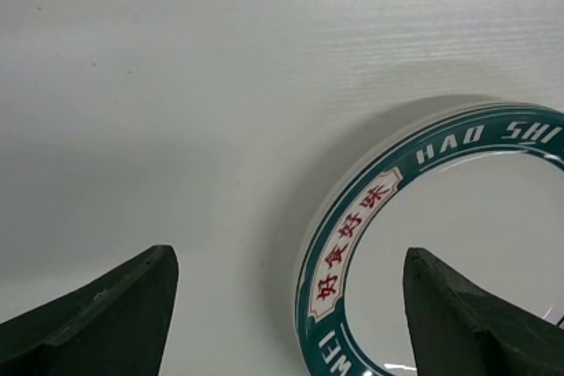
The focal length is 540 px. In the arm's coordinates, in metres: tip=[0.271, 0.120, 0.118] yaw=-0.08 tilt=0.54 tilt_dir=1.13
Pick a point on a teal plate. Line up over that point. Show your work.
Teal plate: at (483, 246)
Going straight down, the gripper lands at: (247, 148)
Error right in the image ≈ 0.125 m
Error up in the image ≈ -0.062 m
Image right, in the arm's axes = (cos(yaw), sin(yaw)) = (cos(-0.08), sin(-0.08)) = (0.997, -0.080)
Image up, in the arm's axes = (-sin(yaw), cos(yaw)) = (0.080, 0.997)
Move = error right · image right + error up · image up = 0.125 · (0.997, -0.080) + (-0.062) · (0.080, 0.997) = (0.120, -0.072) m
New position = tip + move = (0.271, 0.120) + (0.120, -0.072) = (0.391, 0.048) m
Distance to move = √(0.120² + (-0.072)²) = 0.140 m
Lined up before the move (within 0.02 m)? 0.140 ≥ 0.02, so no
